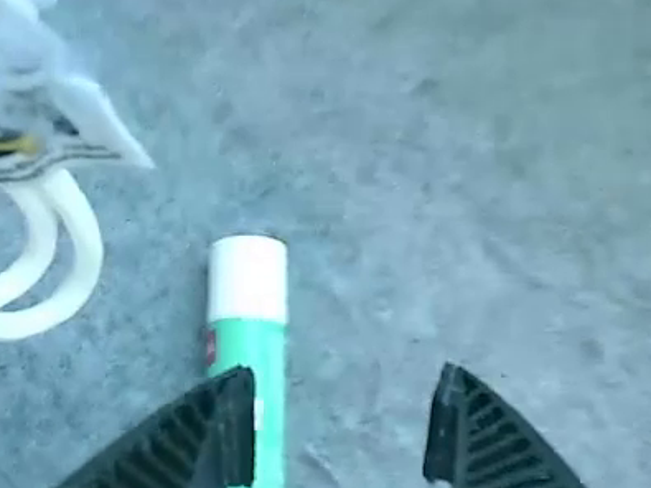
Q: Depth comparison between the point at (394,380) and the point at (625,142): which is farther? Use a full sentence.
A: Of the point at (394,380) and the point at (625,142), the more distant from the viewpoint is the point at (625,142).
Q: Is the point at (493,99) or is the glue stick at (249,347) the farther one from the camera? Use a full sentence.
A: Comparing how far the point at (493,99) and the glue stick at (249,347) are from the camera, the farther is the point at (493,99).
Q: Checking: how far is the glue stick at (249,347) from the point at (402,432)? I need it in centimeters. Use a full sentence.
A: A string stretched from the glue stick at (249,347) to the point at (402,432) would measure 4.7 centimetres.
Q: Let me know the depth of the point at (402,432). I need it in centimeters. Use a full sentence.
A: The point at (402,432) appears at a camera distance of 19.4 centimetres.
Q: Is it the case that the point at (571,38) lies farther from the camera than the point at (168,272)? (Y/N)
A: Y
Q: The point at (404,228) — depth? I need it in centimeters. Tell me briefly.
A: The point at (404,228) sits 21.5 centimetres from the camera.
